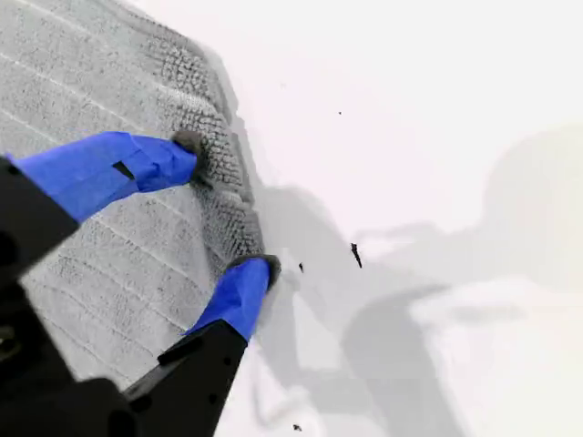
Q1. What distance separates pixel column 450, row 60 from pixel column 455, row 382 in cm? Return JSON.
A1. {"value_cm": 10.3}

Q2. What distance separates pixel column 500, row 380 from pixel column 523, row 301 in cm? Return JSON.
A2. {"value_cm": 2.8}

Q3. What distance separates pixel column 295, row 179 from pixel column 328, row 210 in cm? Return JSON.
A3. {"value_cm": 1.6}

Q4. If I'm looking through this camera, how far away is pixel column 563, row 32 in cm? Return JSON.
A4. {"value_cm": 10.5}

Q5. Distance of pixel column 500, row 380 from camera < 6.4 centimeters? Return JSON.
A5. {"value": false}

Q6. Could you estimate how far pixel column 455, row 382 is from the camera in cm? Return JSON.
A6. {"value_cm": 13.9}

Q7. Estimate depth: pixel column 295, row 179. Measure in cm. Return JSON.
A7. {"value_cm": 14.7}

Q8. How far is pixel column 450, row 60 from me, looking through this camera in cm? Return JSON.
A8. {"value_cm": 11.8}

